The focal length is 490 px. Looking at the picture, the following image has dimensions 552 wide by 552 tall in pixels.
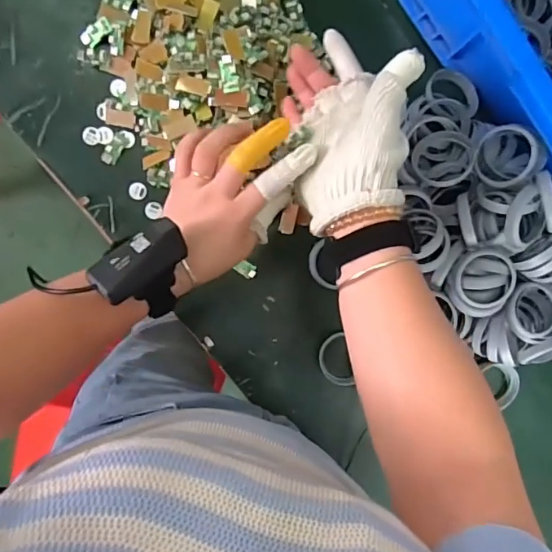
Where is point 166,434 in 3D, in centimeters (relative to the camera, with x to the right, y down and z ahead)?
(-7.6, 11.1, 34.3)

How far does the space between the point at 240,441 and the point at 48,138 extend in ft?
1.202

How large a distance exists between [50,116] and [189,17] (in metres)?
0.172

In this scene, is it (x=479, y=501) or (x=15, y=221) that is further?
(x=15, y=221)

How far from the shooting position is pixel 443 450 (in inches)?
11.57

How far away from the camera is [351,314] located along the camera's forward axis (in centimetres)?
36.2

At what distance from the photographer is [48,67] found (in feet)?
1.692

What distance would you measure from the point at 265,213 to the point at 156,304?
0.392ft

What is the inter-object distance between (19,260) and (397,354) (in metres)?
1.235

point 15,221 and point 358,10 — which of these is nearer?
point 358,10

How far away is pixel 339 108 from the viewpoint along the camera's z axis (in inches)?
15.84

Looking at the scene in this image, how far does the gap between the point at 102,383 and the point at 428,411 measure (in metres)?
0.394

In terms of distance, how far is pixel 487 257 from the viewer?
0.466 metres

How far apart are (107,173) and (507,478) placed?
45.4 cm

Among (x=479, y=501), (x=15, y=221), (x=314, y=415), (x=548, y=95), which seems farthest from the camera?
(x=15, y=221)

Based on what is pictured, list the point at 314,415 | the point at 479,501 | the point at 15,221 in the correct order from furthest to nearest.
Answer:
the point at 15,221 > the point at 314,415 > the point at 479,501

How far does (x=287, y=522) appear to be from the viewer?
0.223 m

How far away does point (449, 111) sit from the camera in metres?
0.507

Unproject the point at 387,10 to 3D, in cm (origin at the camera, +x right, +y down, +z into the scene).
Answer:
(12.1, -28.5, 52.8)

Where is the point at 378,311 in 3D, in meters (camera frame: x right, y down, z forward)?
(0.073, 0.025, 0.341)

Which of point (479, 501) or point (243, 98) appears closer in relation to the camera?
point (479, 501)

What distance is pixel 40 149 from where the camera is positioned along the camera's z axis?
520mm

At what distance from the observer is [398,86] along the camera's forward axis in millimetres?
362
